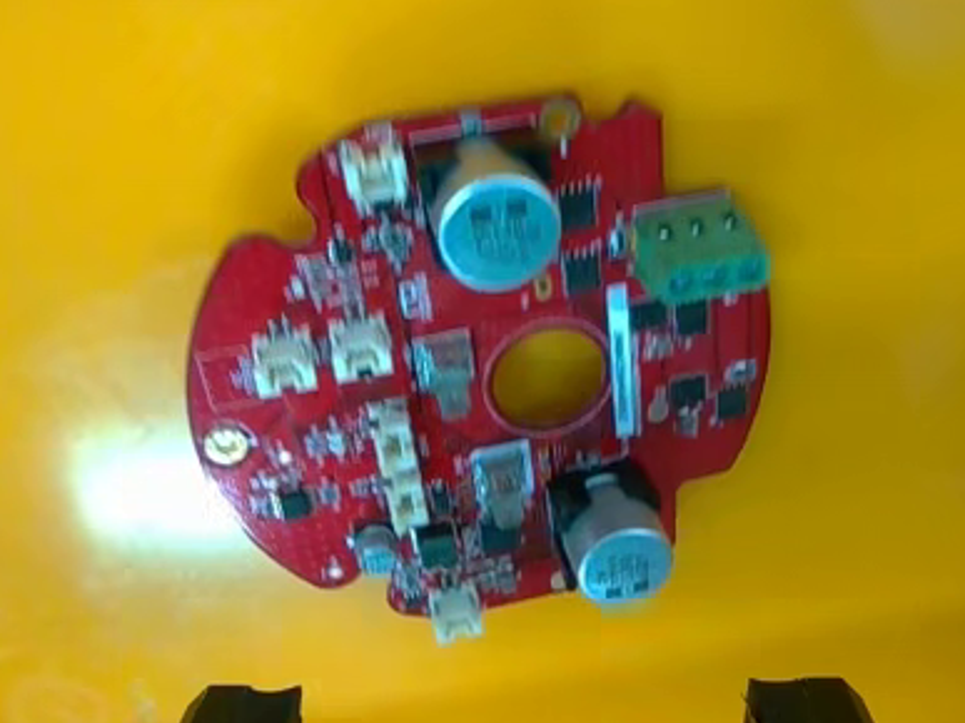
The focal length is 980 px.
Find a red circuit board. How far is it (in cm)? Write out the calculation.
Location: (300, 474)
Endpoints: (187, 399), (770, 316)
Apparent size = √((770 - 187)² + (399 - 316)²) = 589 px
Actual size ≈ 9.1 cm
Depth = focal length · actual size / apparent size = 980 · 9.1 / 589 = 15.1 cm
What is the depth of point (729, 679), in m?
0.20
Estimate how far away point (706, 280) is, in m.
0.14
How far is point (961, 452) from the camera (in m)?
0.18
